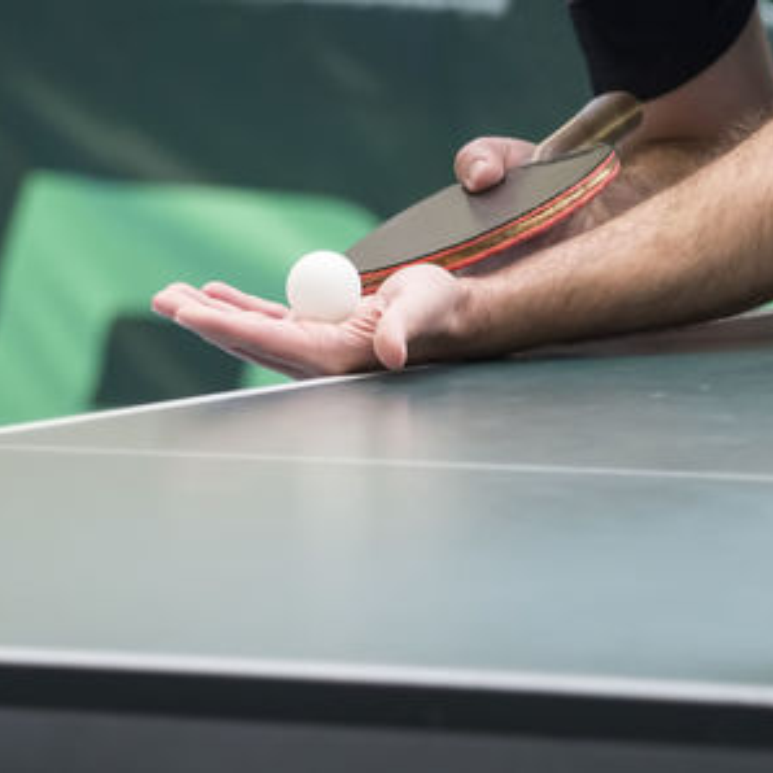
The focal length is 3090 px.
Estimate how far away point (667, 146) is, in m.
1.974
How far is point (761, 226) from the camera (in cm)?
166.3
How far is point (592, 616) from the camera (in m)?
1.050
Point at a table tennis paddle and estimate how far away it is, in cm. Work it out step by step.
Location: (507, 201)
Edge pixels: (361, 278), (639, 120)
Span in pixels = sqrt((639 - 361)**2 + (278 - 120)**2) = 320 px
Real span ~ 17.5 cm
Distance = focal length * real span / span in pixels = 3090 * 17.5 / 320 = 169.0 cm
